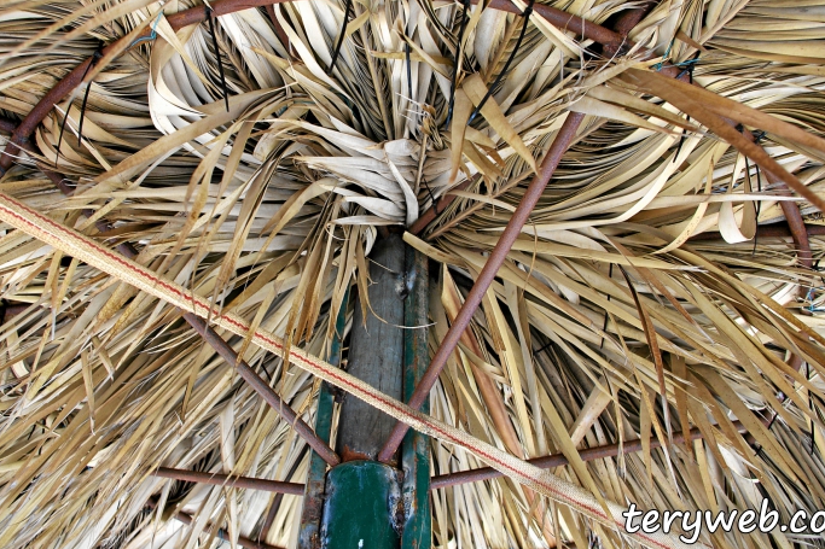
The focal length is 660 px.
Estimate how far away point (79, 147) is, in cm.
97.2
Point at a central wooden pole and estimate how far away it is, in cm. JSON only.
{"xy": [377, 351], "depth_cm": 95.7}
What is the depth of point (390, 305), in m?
1.018
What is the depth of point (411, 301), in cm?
101.9
